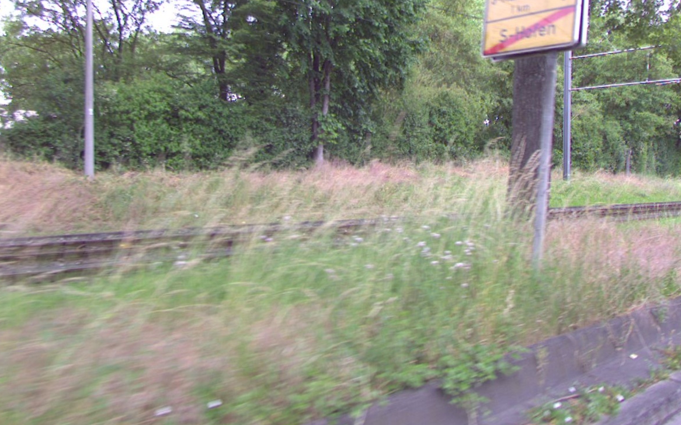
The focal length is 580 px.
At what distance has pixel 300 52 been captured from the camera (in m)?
19.5

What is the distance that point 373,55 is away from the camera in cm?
2221

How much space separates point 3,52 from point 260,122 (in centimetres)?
906

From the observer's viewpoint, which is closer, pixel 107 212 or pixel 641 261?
pixel 641 261

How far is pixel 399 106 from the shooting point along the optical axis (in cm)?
2471

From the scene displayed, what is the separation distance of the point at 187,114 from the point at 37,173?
471cm

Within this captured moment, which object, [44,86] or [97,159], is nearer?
[44,86]

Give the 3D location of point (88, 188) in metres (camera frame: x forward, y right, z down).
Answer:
(15.32, -6.71, -0.63)

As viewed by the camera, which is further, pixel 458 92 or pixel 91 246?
pixel 458 92

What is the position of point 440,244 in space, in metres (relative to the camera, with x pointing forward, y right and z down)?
(4.99, 0.85, 0.26)

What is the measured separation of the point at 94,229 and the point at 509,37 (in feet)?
36.7

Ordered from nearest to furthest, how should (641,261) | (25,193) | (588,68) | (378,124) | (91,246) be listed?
1. (641,261)
2. (91,246)
3. (25,193)
4. (378,124)
5. (588,68)

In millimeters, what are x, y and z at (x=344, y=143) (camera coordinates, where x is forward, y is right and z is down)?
(22429, 167, -2590)

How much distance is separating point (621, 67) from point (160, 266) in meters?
40.8

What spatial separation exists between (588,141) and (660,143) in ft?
43.3

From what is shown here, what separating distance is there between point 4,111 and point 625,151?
3570 centimetres

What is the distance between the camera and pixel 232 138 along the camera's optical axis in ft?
62.1

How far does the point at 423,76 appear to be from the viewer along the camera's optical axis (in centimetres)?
2559

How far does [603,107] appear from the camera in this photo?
36.2 metres

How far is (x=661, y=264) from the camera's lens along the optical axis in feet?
17.3

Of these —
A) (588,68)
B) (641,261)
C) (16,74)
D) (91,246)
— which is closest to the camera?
(641,261)

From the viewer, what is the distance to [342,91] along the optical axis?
2186 cm

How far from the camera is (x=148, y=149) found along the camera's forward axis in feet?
57.3
